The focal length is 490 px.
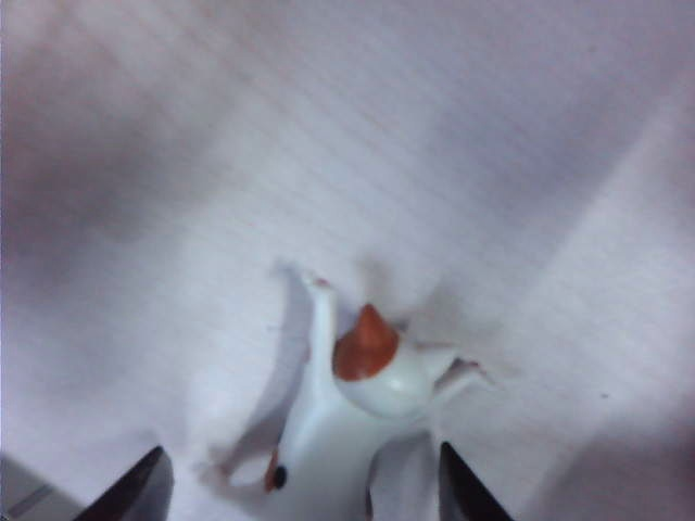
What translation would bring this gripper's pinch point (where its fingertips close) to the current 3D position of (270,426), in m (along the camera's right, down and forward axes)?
(-0.009, -0.002, 0.009)

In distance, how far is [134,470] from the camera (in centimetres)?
8.5

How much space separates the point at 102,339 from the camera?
105mm

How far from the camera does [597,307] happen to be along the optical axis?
0.321 feet

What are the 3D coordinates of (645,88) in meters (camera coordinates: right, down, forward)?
(0.055, -0.032, 0.093)

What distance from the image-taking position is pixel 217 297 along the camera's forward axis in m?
0.10

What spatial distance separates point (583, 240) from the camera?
96 mm

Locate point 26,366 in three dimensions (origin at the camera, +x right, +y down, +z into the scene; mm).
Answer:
(-70, 23, 106)

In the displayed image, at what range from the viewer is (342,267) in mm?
100

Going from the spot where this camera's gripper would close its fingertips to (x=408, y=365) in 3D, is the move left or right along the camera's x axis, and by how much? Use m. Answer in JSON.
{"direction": "right", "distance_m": 0.018}

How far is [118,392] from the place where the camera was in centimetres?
10.6

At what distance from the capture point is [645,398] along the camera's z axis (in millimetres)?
99

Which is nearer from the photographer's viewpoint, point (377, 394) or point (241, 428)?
point (377, 394)

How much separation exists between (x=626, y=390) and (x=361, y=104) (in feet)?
0.25

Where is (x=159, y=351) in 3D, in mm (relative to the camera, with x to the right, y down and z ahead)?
(-41, 19, 104)

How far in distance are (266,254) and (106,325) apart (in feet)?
0.12

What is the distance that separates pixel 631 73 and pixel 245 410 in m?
0.10

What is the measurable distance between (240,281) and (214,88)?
0.127 ft

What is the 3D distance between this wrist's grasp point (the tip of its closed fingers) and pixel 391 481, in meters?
0.02

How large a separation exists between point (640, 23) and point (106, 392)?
0.13 metres

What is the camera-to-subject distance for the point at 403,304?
0.10 metres

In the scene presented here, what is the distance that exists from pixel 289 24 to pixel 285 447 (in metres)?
0.08

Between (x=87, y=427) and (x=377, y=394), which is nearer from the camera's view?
(x=377, y=394)
